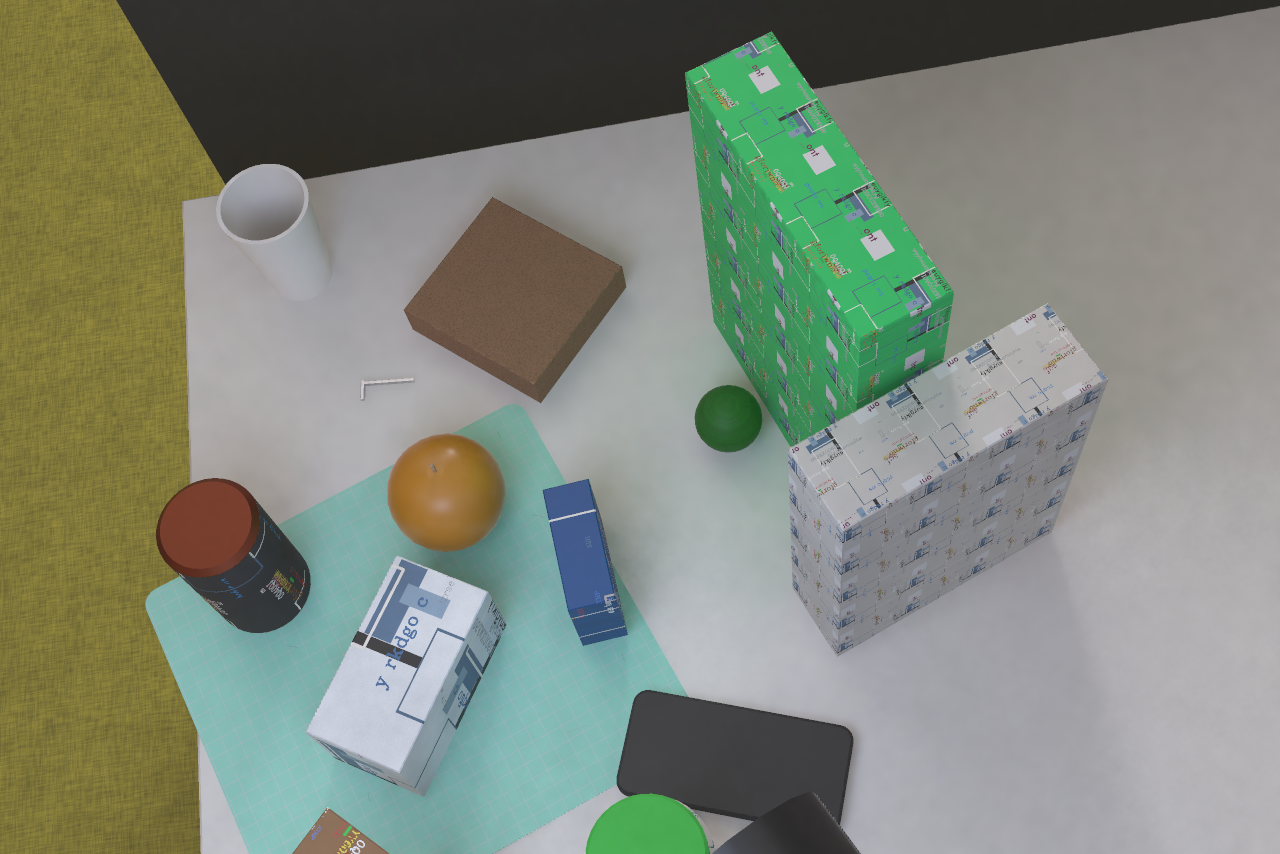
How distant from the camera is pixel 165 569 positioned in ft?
6.003

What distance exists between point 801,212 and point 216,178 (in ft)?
4.422

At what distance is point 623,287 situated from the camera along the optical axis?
1.188 metres

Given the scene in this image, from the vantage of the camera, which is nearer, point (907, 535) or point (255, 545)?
point (907, 535)

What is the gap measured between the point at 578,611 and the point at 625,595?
80mm

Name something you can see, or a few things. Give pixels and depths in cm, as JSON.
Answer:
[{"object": "phone", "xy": [731, 756], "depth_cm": 103.4}, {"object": "can", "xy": [233, 555], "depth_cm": 100.0}]

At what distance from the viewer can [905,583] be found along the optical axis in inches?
39.44

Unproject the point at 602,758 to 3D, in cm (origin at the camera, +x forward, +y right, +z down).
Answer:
(105.0, -2.4, 21.3)

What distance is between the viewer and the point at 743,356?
1132 millimetres

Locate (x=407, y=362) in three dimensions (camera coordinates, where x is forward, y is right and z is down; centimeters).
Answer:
(118.5, -16.9, -4.7)

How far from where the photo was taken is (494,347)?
1147 mm

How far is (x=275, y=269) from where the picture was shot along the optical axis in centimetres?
116.3

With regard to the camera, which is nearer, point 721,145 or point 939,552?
point 721,145

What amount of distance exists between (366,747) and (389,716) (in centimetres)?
2.3

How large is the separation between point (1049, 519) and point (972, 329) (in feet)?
0.540

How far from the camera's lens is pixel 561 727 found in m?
1.061

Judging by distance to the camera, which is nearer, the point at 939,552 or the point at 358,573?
the point at 939,552

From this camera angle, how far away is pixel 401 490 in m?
1.069
